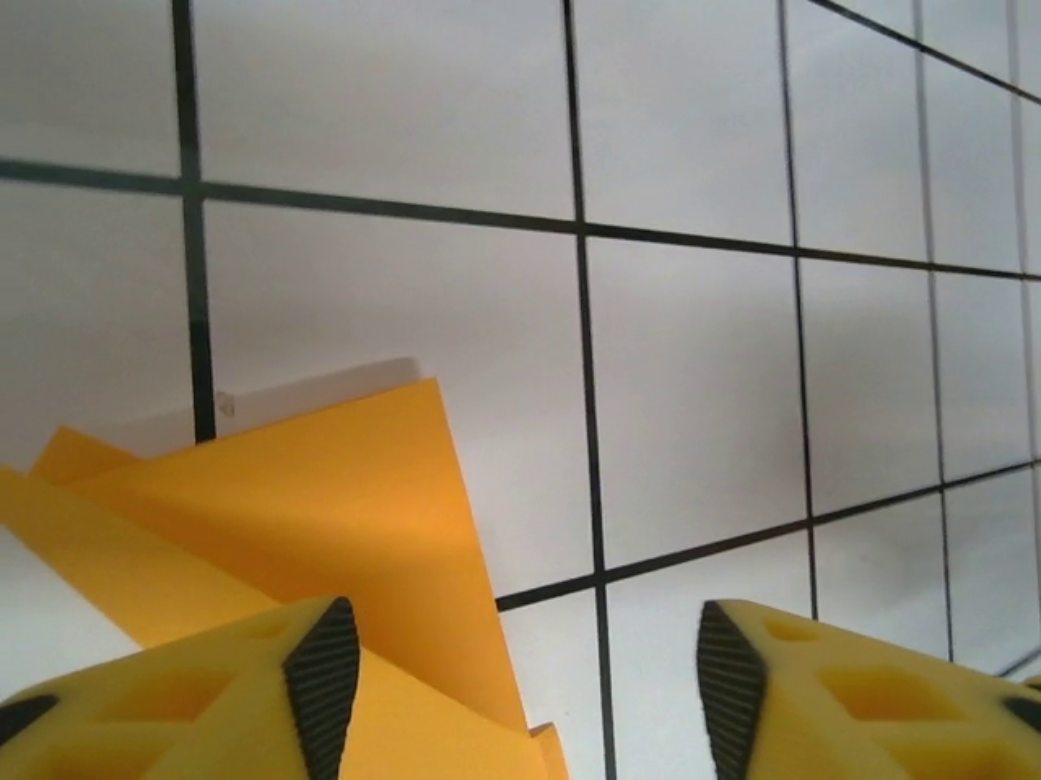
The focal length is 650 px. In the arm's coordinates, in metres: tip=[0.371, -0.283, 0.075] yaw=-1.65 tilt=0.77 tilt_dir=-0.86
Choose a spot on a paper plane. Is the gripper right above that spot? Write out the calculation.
Paper plane: at (309, 520)
Where the gripper would land: (367, 556)
Offset right in the image ≈ -0.014 m
Offset up in the image ≈ 0.010 m
Image right, in the arm's axes = (cos(yaw), sin(yaw)) = (cos(-1.65), sin(-1.65)) = (-0.079, -0.997)
Image up, in the arm's axes = (-sin(yaw), cos(yaw)) = (0.997, -0.079)
Move = offset right · image right + offset up · image up = -0.014 · (-0.079, -0.997) + 0.010 · (0.997, -0.079) = (0.011, 0.013) m
Goal = tip + move = (0.371, -0.283) + (0.011, 0.013) = (0.382, -0.270) m
Length of the move = √(0.011² + 0.013²) = 0.017 m
Lined up (within 0.02 m)? 0.017 < 0.02, so yes
